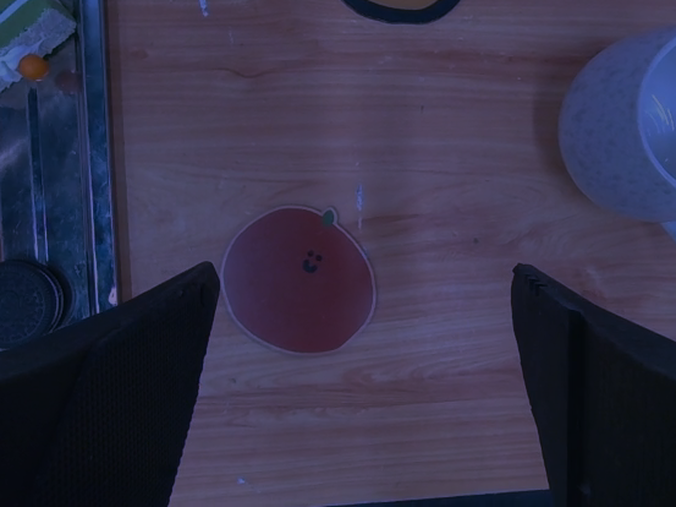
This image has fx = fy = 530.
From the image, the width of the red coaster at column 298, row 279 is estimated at 8.1 cm.
